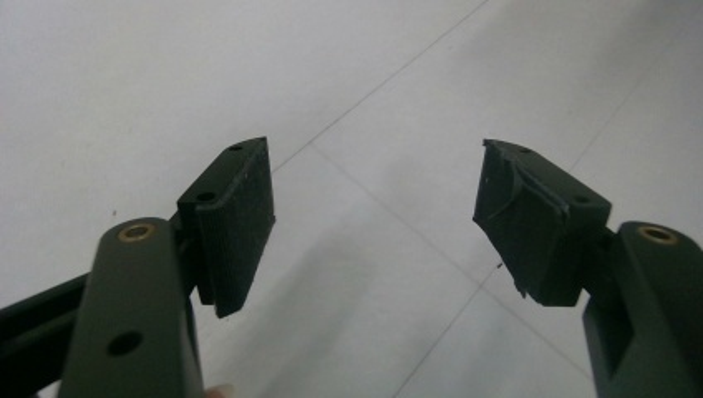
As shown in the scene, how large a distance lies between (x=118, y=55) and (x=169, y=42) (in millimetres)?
26

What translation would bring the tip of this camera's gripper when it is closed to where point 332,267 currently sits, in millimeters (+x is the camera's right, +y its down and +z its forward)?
(-12, 30, 26)

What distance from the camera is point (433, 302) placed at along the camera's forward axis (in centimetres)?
12.8

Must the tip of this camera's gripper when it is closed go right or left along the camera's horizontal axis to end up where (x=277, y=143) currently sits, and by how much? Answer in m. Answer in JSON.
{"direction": "left", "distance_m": 0.037}

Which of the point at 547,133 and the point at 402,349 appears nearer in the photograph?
the point at 402,349

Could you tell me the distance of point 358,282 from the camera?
0.131 m

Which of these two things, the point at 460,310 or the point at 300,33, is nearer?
the point at 460,310

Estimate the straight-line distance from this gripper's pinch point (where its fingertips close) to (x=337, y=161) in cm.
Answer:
5.0

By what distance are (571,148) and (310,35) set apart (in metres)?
0.139

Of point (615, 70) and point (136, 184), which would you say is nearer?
point (136, 184)

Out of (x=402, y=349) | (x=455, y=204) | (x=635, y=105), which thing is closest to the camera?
(x=402, y=349)

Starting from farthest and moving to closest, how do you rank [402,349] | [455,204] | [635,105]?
[635,105] → [455,204] → [402,349]

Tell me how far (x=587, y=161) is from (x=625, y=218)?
28 mm

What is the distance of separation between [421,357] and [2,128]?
0.202 metres

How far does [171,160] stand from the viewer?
0.505 ft

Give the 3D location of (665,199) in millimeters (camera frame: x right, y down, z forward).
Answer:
(130, 0, 148)

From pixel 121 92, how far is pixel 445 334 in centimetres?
17.9

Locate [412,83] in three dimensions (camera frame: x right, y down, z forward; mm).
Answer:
(29, -56, 176)

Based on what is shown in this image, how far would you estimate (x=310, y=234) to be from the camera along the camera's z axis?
5.49 inches

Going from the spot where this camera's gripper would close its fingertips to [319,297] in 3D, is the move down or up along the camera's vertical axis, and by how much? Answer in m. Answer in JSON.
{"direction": "down", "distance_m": 0.040}

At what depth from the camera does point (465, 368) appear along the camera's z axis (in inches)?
4.65

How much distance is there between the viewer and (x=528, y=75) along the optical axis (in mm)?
179

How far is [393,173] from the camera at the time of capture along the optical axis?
0.152 m

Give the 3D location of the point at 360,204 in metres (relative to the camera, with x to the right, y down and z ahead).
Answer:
(0.004, 0.002, 0.146)

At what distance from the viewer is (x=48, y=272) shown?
130mm

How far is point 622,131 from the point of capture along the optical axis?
0.164 meters

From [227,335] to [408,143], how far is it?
0.344 feet
